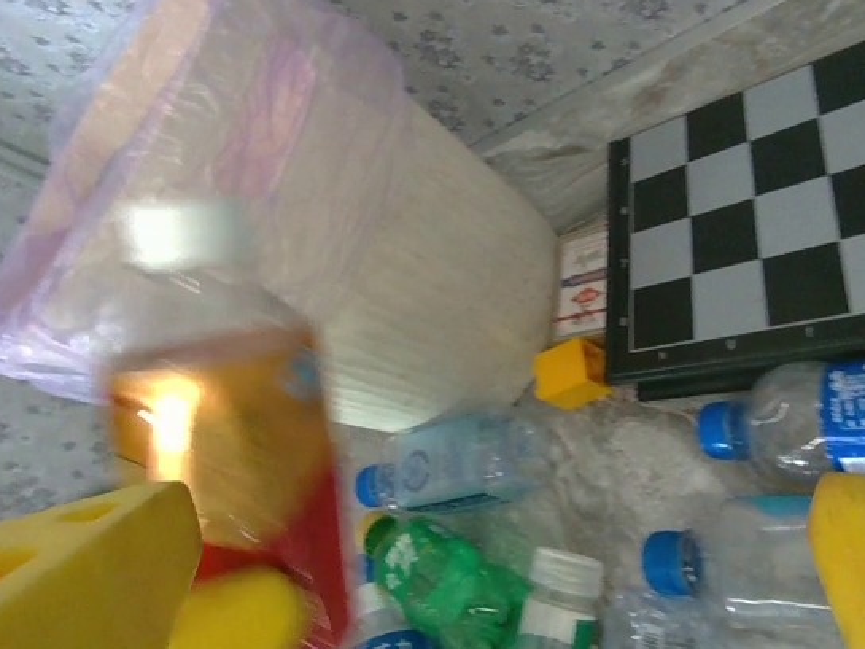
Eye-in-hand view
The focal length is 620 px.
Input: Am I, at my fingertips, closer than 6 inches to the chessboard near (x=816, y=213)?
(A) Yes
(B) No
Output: B
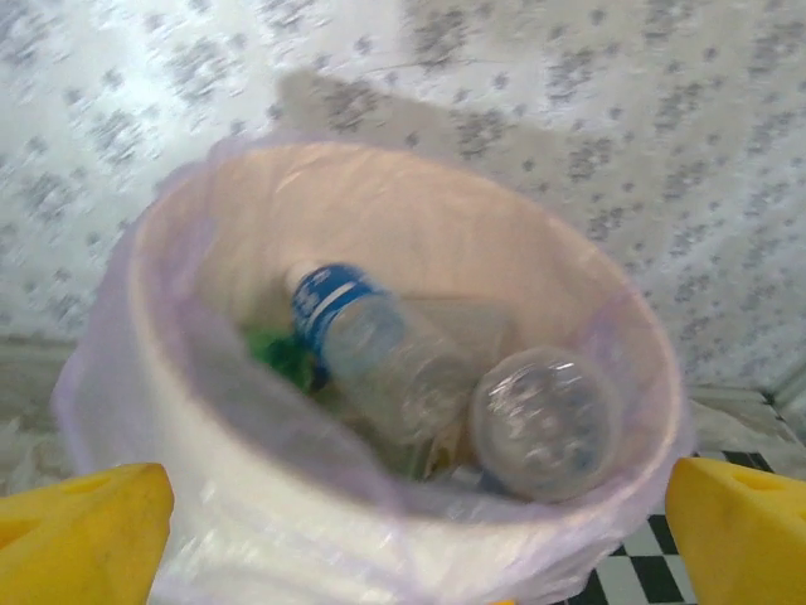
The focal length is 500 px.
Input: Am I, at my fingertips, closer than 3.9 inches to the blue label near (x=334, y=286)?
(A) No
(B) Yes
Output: A
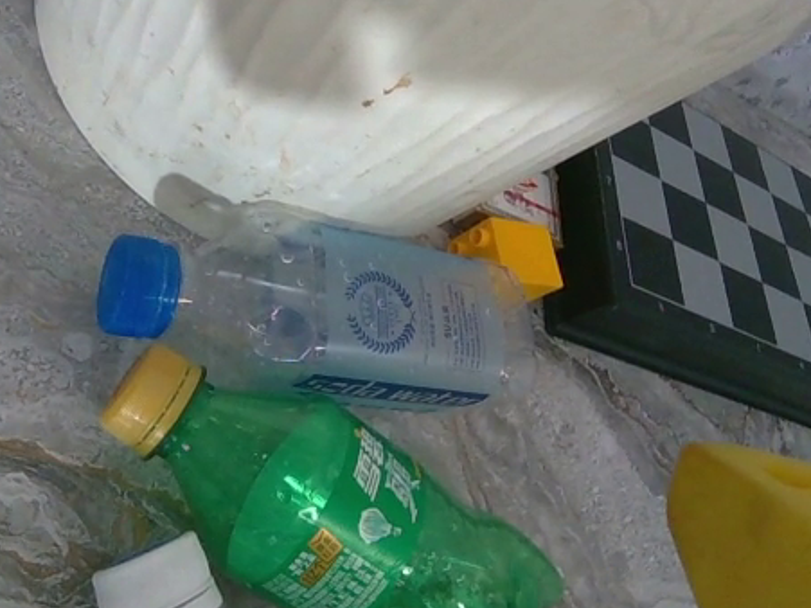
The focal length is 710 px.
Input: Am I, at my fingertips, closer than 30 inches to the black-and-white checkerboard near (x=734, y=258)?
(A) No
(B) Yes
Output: B
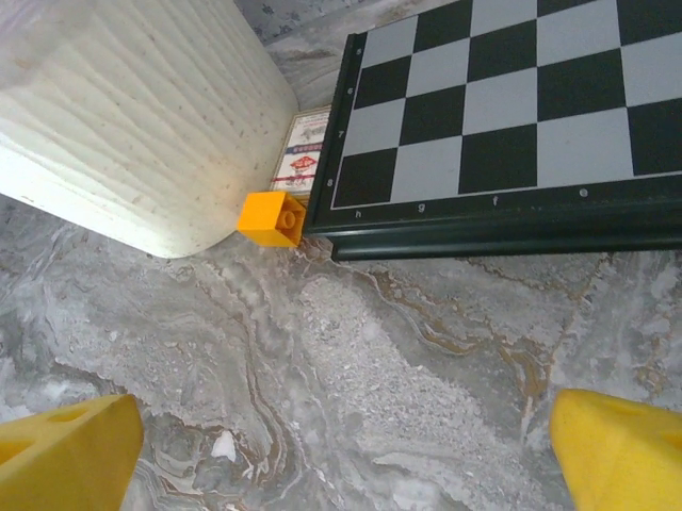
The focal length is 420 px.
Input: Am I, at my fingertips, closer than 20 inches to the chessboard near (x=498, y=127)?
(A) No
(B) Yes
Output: B
